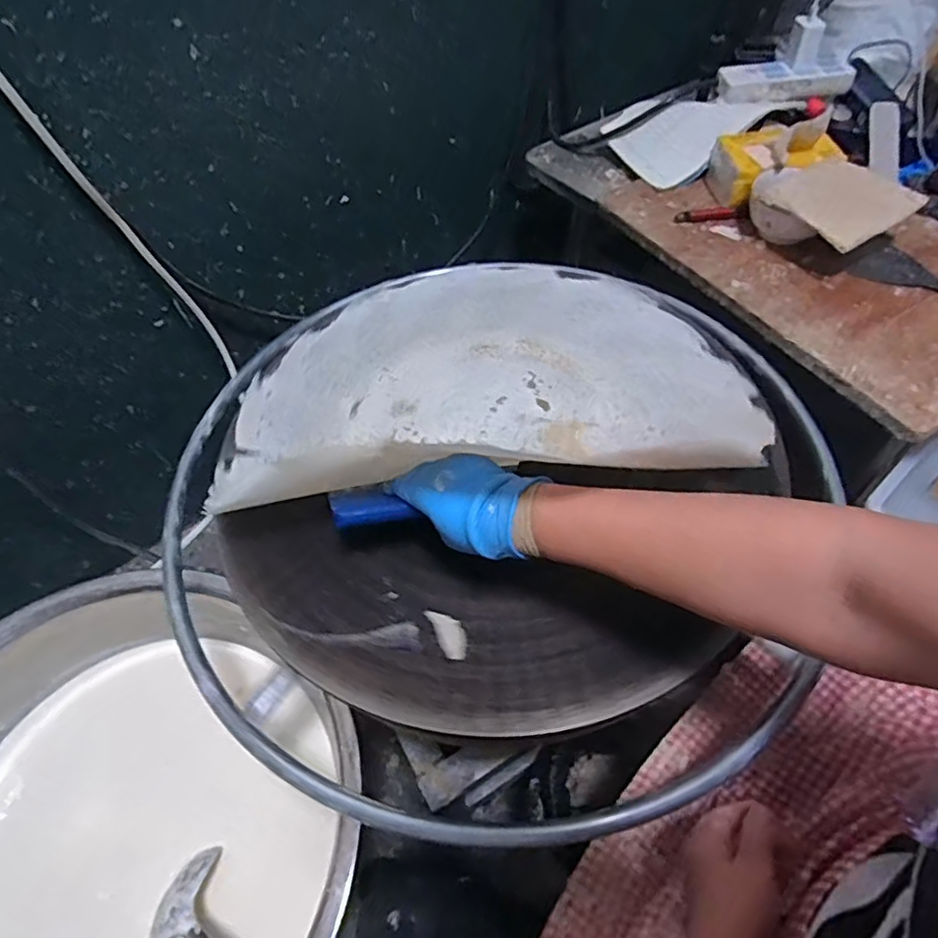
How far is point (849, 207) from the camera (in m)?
0.78
